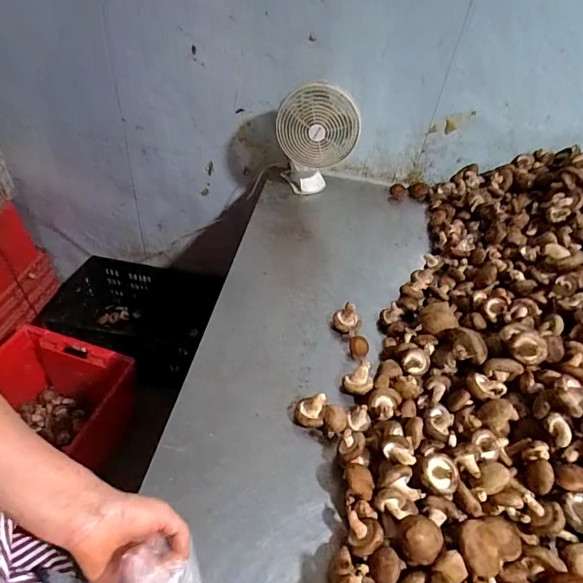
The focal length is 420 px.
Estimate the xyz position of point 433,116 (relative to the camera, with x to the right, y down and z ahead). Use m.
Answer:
(0.386, -0.476, 1.143)

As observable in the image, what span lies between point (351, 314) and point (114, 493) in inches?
21.31

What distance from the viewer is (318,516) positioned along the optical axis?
60.3 cm

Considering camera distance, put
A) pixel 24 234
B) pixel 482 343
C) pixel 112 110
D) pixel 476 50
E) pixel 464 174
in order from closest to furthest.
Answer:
1. pixel 482 343
2. pixel 476 50
3. pixel 464 174
4. pixel 112 110
5. pixel 24 234

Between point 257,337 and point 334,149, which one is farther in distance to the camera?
point 334,149

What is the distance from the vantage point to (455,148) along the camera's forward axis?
1179mm

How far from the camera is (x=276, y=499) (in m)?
0.62

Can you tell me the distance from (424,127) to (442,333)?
69.1 centimetres

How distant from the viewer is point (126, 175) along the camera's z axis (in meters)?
1.39

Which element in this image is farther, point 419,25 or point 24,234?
point 24,234

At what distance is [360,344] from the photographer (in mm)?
802

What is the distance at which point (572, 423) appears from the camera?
625mm

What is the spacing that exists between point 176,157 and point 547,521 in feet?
4.19

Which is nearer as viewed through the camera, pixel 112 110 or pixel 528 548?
pixel 528 548

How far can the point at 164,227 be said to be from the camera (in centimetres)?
148.4

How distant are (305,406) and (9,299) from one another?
1.18m

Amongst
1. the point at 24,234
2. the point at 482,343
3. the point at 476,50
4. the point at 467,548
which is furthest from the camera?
the point at 24,234

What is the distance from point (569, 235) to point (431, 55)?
23.96 inches

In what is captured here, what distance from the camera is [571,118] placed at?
42.13 inches

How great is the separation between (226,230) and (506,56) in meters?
0.92

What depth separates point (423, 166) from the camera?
1.23 meters

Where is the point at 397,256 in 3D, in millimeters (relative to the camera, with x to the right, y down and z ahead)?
(259, -86, 1029)

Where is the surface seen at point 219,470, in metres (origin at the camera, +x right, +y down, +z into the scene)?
(-0.109, 0.273, 0.638)
